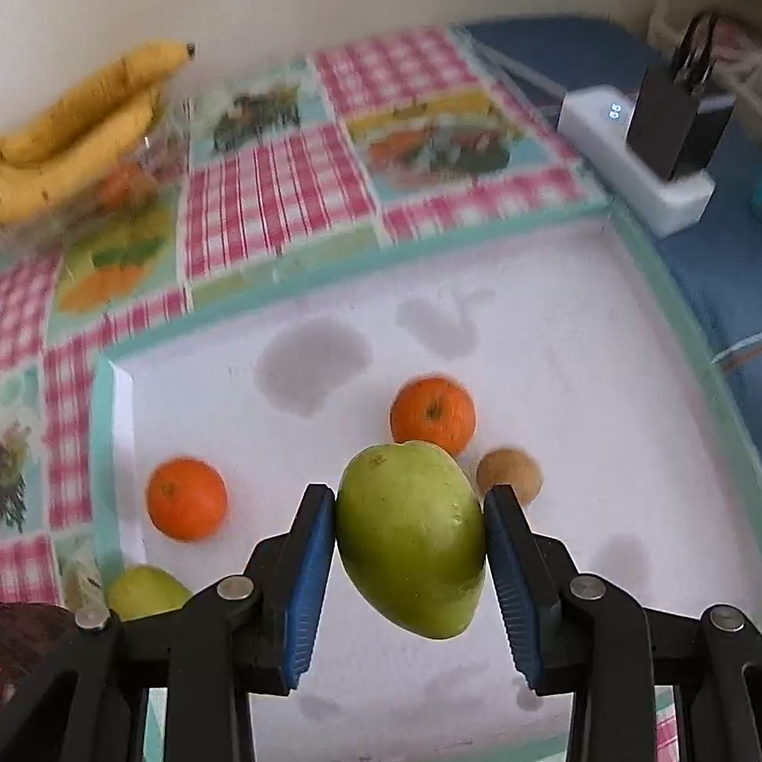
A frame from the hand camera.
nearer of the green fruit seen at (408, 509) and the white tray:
The green fruit
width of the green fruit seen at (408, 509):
3.6 cm
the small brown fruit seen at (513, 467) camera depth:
18.8 cm
